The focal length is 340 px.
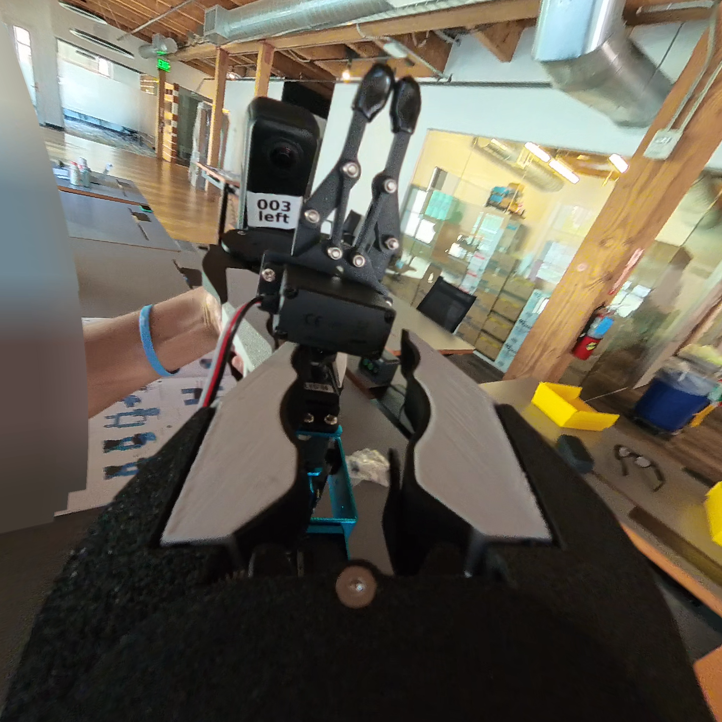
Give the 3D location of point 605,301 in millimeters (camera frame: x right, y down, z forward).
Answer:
(1620, -390, 2264)

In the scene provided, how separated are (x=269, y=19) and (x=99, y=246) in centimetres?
453.0

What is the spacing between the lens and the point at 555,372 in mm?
2463

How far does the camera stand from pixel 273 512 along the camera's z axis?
0.066 meters

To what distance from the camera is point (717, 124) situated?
1.774 metres

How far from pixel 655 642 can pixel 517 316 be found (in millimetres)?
4563

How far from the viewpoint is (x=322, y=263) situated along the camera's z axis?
0.144m

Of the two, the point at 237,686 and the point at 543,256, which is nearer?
the point at 237,686

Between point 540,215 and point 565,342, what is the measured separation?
7.655 ft

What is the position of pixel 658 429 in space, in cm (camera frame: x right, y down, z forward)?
(343.0, 78.9, 391.3)

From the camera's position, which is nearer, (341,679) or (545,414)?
(341,679)

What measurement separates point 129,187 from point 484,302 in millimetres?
4321

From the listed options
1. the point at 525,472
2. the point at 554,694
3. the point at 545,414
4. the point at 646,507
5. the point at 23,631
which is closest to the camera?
the point at 554,694

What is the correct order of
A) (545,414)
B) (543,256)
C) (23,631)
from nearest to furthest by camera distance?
(23,631)
(545,414)
(543,256)

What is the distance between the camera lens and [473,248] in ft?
15.129

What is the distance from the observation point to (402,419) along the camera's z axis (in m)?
0.633

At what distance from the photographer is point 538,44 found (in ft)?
7.174

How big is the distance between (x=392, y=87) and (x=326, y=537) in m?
0.178

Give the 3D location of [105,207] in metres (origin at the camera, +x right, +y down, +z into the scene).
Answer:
(-2.034, -1.220, 2.752)

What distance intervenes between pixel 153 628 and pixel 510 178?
506.8 cm

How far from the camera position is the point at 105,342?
29.0 centimetres

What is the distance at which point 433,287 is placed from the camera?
2868 millimetres

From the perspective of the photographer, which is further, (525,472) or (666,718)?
(525,472)
